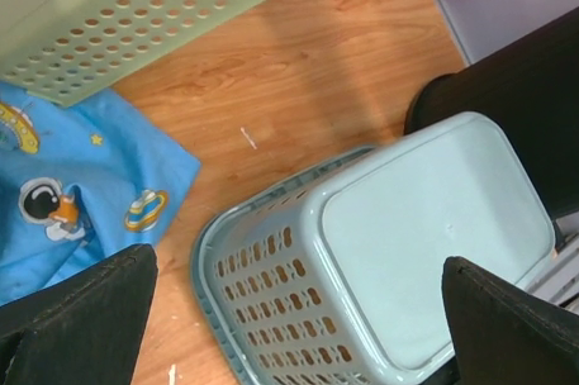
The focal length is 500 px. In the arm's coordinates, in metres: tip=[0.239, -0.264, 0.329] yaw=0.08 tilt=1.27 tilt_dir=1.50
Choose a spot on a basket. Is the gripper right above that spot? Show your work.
Basket: at (318, 274)
Going straight down, the gripper lands at: (130, 339)
Error right in the picture ≈ 0.088 m
Error up in the picture ≈ 0.035 m
Picture right, in the arm's axes = (cos(yaw), sin(yaw)) = (cos(0.08), sin(0.08)) = (0.997, 0.080)
Picture up, in the arm's axes = (-sin(yaw), cos(yaw)) = (-0.080, 0.997)
Move = error right · picture right + error up · picture up = 0.088 · (0.997, 0.080) + 0.035 · (-0.080, 0.997) = (0.085, 0.042) m
New position = tip + move = (0.239, -0.264) + (0.085, 0.042) = (0.324, -0.222) m
Distance to move = √(0.085² + 0.042²) = 0.095 m
Lined up (within 0.02 m)? 0.095 ≥ 0.02, so no
